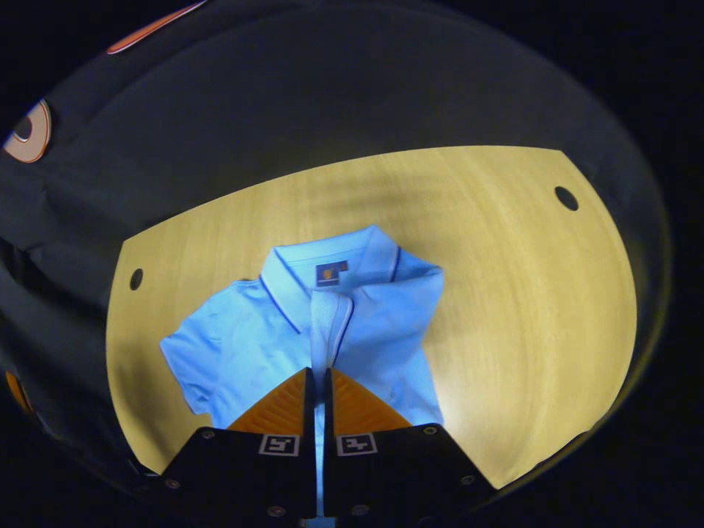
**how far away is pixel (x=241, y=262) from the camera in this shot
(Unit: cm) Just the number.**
32.0

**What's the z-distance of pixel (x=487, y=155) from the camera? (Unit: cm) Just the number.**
34.4

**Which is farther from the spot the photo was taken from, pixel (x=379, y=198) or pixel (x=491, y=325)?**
pixel (x=379, y=198)

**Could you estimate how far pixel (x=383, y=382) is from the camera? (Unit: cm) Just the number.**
20.9

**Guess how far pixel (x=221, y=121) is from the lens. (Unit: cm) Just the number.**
21.5

